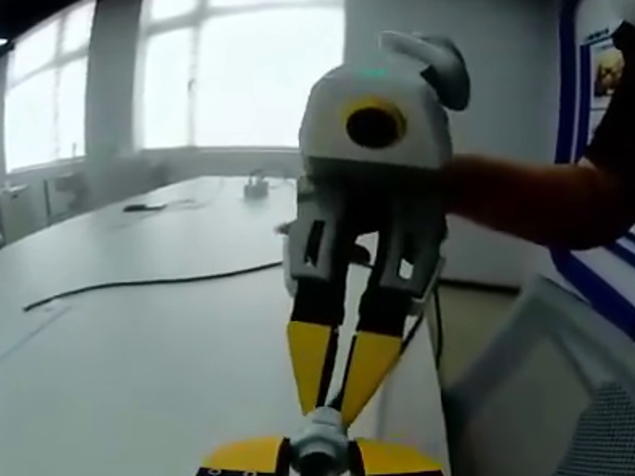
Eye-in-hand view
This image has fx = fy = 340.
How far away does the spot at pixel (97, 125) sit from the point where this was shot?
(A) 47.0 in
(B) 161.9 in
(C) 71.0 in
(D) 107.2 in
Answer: D
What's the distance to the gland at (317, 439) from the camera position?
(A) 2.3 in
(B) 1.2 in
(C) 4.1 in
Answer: C
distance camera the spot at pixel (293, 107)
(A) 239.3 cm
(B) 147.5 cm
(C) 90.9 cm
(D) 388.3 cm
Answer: A
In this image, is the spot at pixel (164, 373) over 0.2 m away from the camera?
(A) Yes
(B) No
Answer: A
